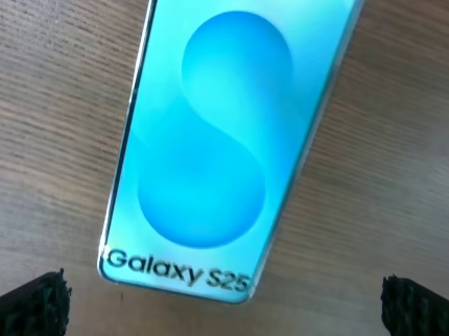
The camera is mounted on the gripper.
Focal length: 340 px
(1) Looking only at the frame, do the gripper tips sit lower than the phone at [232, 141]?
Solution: yes
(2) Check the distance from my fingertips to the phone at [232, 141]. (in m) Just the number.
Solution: 0.059
